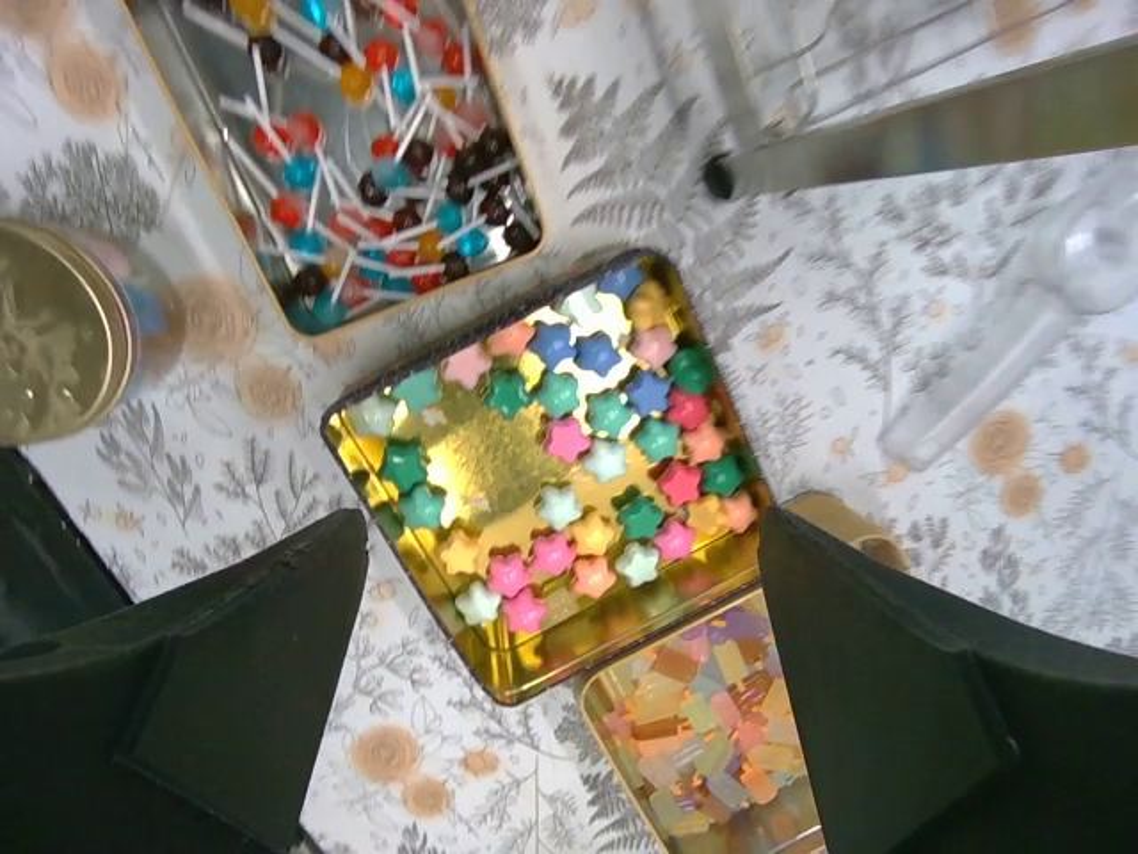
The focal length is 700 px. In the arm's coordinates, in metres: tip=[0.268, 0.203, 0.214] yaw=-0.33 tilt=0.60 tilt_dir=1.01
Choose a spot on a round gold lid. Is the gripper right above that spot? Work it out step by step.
Round gold lid: at (64, 324)
Going straight down, the gripper lands at: (506, 358)
Gap right in the picture ≈ -0.165 m
Gap up in the picture ≈ 0.028 m
Picture right, in the arm's axes = (cos(yaw), sin(yaw)) = (cos(-0.33), sin(-0.33)) = (0.946, -0.324)
Picture up, in the arm's axes = (-sin(yaw), cos(yaw)) = (0.324, 0.946)
Move = gap right × picture right + gap up × picture up = -0.165 × (0.946, -0.324) + 0.028 × (0.324, 0.946) = (-0.147, 0.080) m
New position = tip + move = (0.268, 0.203) + (-0.147, 0.080) = (0.121, 0.283) m
Distance to move = √((-0.147)² + 0.080²) = 0.167 m
Lined up (within 0.02 m)? 0.167 ≥ 0.02, so no
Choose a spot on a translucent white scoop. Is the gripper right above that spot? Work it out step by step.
Translucent white scoop: at (1080, 258)
Going straight down, the gripper lands at: (506, 358)
Gap right in the picture ≈ 0.321 m
Gap up in the picture ≈ 0.044 m
Picture right, in the arm's axes = (cos(yaw), sin(yaw)) = (cos(-0.33), sin(-0.33)) = (0.946, -0.324)
Picture up, in the arm's axes = (-sin(yaw), cos(yaw)) = (0.324, 0.946)
Move = gap right × picture right + gap up × picture up = 0.321 × (0.946, -0.324) + 0.044 × (0.324, 0.946) = (0.318, -0.062) m
New position = tip + move = (0.268, 0.203) + (0.318, -0.062) = (0.586, 0.141) m
Distance to move = √(0.318² + (-0.062)²) = 0.324 m
Lined up (within 0.02 m)? 0.324 ≥ 0.02, so no
